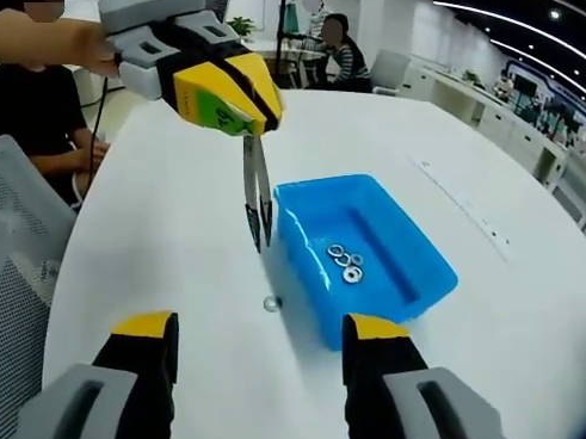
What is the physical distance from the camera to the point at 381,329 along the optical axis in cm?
9.0

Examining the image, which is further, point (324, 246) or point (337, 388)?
point (324, 246)

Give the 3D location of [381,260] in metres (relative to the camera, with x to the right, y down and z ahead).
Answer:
(0.097, 0.045, 0.262)

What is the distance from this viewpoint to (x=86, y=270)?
19.8cm

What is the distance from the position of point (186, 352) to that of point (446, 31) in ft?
20.380

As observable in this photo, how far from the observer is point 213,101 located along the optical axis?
97 millimetres

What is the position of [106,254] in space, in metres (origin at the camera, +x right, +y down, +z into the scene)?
(-0.201, 0.043, 0.219)

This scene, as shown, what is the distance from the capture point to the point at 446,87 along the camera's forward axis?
2414 mm

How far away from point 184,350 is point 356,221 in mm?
235

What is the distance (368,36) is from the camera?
324.4 centimetres

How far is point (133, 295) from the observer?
194 mm

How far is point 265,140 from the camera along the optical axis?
442mm

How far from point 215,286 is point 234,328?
0.150 ft

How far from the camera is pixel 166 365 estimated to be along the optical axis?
0.069m

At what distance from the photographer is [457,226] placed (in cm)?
32.5

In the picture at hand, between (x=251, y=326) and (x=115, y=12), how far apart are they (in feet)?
0.845

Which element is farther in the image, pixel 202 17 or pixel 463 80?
pixel 463 80

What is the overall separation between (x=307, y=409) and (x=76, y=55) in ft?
1.172

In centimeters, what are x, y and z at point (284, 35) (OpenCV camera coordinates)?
(-2.2, -139.3, 154.4)

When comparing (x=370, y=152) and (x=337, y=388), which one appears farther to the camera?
(x=370, y=152)

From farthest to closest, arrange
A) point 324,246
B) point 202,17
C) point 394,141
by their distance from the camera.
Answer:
point 394,141
point 324,246
point 202,17

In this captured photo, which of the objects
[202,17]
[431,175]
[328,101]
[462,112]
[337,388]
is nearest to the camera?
[202,17]

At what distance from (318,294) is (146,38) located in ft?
0.739
